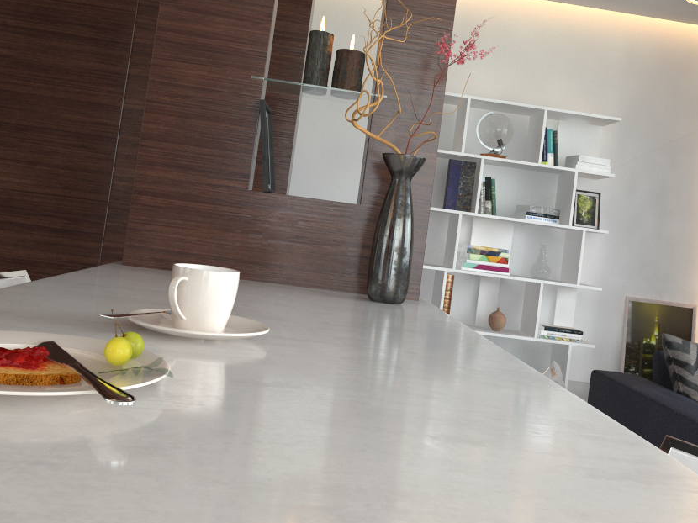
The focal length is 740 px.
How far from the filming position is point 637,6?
456 cm

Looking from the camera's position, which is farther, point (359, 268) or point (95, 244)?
point (95, 244)

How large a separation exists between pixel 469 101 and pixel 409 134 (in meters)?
2.95

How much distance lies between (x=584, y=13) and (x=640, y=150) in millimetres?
998

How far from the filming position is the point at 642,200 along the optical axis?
4.92m

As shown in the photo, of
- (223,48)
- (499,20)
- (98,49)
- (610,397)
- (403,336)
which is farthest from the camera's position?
(499,20)

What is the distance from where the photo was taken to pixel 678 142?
4.92 m

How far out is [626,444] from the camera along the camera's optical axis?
681mm

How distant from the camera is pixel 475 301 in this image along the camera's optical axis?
4.89 meters

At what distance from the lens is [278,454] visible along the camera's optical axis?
532 mm

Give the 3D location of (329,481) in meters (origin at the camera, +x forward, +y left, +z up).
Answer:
(0.49, 0.01, -0.14)

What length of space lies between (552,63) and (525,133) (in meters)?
0.51

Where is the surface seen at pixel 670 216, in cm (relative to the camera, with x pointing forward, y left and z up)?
(494, -217, 30)

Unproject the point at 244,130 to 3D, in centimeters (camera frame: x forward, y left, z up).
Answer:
(181, 26, 32)

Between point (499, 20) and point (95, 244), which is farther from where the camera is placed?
point (499, 20)

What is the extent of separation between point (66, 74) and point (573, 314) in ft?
11.2

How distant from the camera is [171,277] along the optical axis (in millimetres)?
955

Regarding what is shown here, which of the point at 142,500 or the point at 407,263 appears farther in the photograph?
the point at 407,263

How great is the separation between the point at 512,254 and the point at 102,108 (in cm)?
287

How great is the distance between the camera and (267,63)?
185 cm

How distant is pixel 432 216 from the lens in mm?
4839

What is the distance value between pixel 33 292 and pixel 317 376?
579mm

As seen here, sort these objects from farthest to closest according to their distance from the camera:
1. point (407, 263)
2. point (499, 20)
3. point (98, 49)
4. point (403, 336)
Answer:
point (407, 263) > point (499, 20) > point (98, 49) > point (403, 336)
